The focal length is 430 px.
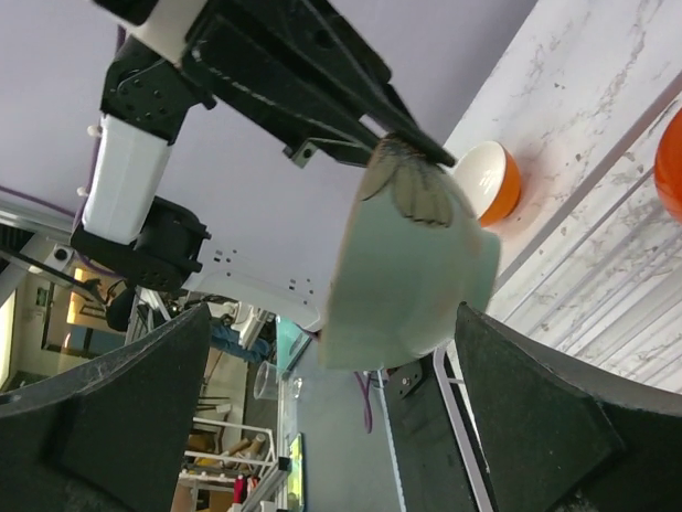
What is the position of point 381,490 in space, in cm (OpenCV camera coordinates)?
(5.7, 32.9, 60.4)

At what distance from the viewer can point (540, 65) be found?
0.579m

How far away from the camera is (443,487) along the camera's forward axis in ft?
1.627

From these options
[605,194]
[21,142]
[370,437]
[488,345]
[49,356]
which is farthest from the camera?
[49,356]

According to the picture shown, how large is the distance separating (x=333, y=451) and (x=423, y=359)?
30.0 centimetres

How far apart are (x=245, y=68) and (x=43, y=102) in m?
0.698

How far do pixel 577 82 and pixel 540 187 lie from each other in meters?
0.132

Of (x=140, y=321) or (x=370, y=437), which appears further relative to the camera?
(x=140, y=321)

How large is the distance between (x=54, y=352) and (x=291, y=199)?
5412 millimetres

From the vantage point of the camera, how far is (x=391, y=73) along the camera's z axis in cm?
24.7

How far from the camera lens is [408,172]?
17.6 centimetres

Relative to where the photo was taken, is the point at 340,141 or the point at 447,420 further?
the point at 447,420

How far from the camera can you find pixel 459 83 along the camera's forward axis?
0.759 m

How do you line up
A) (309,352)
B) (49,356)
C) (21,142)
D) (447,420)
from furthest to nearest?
(49,356) > (309,352) > (21,142) > (447,420)

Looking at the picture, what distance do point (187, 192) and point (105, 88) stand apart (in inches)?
22.11

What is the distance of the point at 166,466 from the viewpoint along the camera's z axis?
0.358 ft

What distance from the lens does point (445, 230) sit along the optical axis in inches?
6.79

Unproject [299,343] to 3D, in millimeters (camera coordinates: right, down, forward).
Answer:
(-105, 222, 1094)

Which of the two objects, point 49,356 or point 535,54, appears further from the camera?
point 49,356

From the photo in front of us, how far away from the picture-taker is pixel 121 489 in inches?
3.43

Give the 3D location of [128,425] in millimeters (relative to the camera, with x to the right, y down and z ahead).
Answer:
(-45, 36, 90)

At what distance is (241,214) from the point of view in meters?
0.889

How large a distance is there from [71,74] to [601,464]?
2.745ft
